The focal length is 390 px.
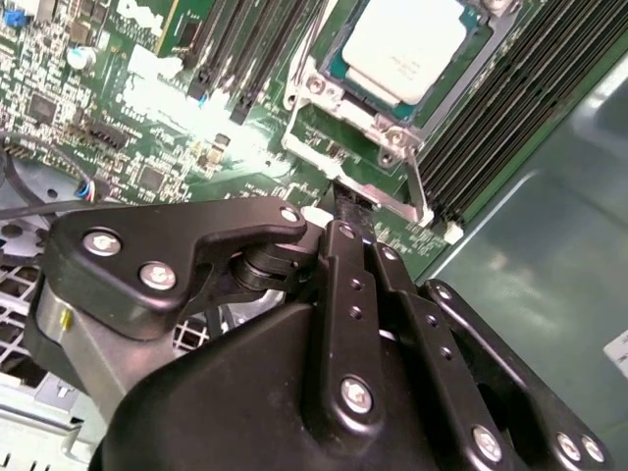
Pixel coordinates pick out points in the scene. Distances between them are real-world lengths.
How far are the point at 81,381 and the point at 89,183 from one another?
0.139 m

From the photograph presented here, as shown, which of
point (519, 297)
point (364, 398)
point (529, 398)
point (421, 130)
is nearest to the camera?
point (364, 398)

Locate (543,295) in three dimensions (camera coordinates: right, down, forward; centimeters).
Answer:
(9.6, 2.6, 16.0)

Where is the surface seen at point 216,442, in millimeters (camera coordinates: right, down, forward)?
(-13, 28, 52)

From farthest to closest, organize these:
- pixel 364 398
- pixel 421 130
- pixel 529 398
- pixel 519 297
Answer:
pixel 421 130 > pixel 519 297 > pixel 529 398 > pixel 364 398

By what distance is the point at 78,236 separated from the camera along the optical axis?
0.068 meters

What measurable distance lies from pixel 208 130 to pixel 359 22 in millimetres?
86

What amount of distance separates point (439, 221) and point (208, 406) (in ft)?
0.551

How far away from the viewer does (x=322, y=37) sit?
170 mm

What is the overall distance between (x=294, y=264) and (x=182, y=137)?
115 millimetres

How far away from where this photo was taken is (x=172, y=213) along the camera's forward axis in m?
0.089

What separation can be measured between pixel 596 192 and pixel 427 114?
0.261 ft

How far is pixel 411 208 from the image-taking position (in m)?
0.202

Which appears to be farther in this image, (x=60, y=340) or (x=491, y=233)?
(x=491, y=233)

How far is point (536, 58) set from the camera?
17.6cm

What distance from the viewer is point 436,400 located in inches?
2.83

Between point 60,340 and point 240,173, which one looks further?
point 240,173

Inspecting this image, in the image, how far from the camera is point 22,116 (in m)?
0.189

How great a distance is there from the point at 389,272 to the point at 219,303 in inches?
1.96

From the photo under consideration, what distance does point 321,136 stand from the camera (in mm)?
195

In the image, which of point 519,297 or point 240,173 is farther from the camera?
point 240,173

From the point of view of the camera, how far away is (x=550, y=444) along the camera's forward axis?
0.077 m

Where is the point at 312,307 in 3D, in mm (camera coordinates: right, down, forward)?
(0, 17, 89)
